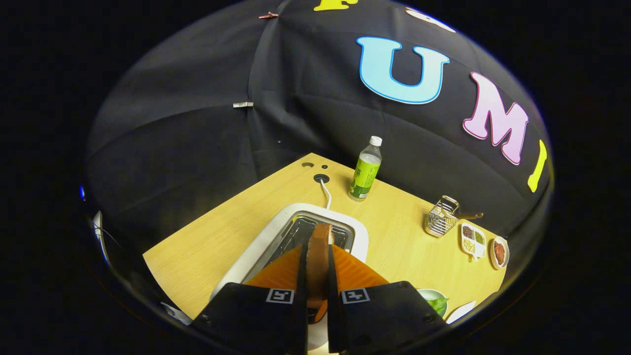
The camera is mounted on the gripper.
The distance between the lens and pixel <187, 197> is 20.7 inches.
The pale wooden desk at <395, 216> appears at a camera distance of 17.3 inches.
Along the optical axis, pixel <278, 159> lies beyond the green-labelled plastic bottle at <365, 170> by 16.0 inches.
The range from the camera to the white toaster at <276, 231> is 6.7 inches.
